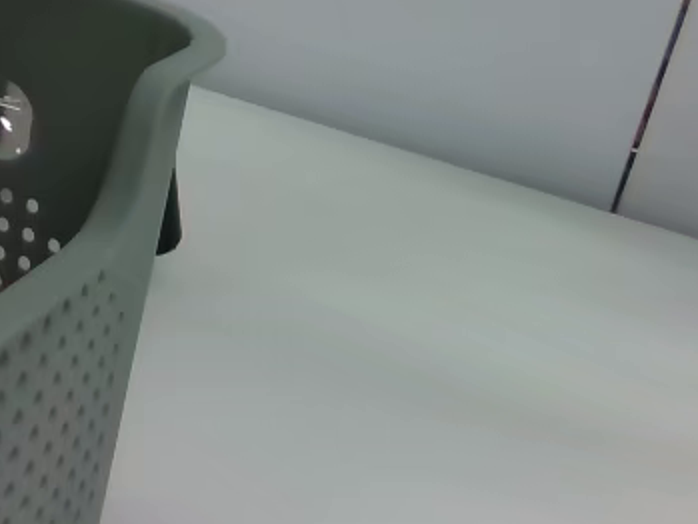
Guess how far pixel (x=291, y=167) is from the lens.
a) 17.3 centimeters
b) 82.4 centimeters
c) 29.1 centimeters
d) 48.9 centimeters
b
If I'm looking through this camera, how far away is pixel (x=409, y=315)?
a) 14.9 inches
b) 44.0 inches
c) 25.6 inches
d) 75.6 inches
c
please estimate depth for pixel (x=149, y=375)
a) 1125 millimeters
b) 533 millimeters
b
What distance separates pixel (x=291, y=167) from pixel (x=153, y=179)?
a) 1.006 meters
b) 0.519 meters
b
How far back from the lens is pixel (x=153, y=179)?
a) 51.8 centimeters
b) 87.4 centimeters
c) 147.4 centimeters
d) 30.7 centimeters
d
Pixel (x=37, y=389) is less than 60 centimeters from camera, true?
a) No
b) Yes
b
